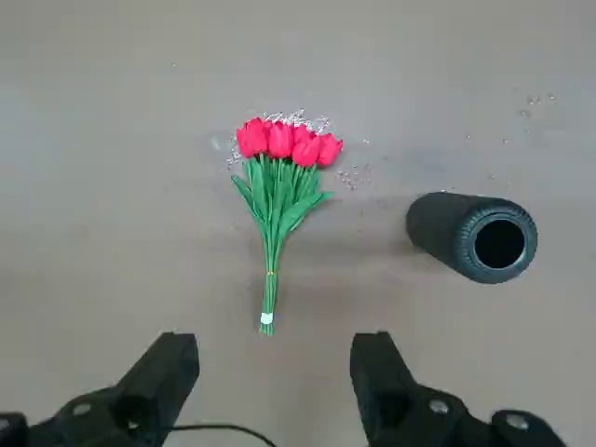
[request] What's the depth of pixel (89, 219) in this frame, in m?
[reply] Approx. 0.568 metres
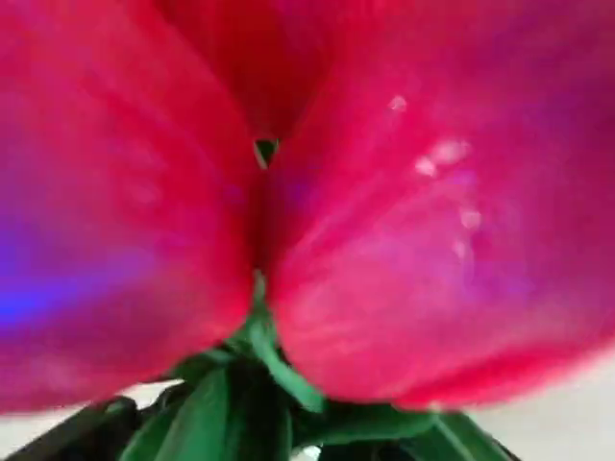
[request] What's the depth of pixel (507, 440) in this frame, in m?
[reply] Approx. 0.360 metres
